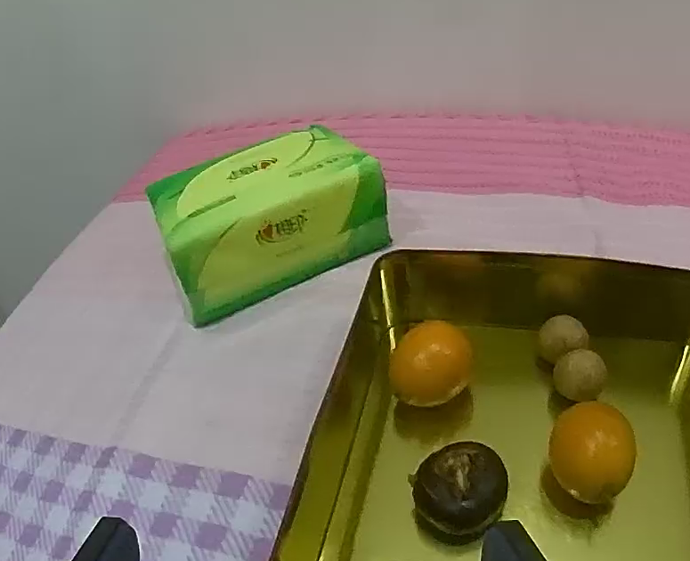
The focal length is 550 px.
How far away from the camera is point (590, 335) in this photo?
26.2cm

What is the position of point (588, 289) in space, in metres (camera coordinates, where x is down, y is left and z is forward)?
(0.001, -0.116, 0.246)

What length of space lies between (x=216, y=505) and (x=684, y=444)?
0.698 feet

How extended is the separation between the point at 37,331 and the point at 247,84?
32.8 centimetres

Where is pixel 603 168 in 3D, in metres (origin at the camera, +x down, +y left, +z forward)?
(-0.094, -0.201, 0.392)

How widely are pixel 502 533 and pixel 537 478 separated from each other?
0.125m

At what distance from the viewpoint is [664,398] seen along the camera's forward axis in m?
0.226

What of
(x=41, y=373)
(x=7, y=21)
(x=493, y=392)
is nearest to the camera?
(x=493, y=392)

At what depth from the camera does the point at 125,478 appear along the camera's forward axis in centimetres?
23.9

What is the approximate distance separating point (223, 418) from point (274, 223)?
0.111 meters

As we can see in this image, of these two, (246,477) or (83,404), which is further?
(83,404)

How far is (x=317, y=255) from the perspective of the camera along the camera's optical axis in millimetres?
327

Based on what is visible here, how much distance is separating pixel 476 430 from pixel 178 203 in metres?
0.209

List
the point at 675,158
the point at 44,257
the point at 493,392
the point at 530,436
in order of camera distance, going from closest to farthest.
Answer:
the point at 530,436 → the point at 493,392 → the point at 675,158 → the point at 44,257

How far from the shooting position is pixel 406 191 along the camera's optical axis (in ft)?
1.314

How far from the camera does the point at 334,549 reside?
19.4cm

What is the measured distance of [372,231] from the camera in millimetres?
336

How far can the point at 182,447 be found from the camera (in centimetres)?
24.9

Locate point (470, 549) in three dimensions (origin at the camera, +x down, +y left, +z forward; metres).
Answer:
(0.101, -0.050, 0.188)

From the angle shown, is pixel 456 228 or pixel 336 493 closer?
pixel 336 493

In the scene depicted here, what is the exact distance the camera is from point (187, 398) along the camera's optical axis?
0.898ft

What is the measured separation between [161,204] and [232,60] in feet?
0.897

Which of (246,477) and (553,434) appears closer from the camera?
(553,434)
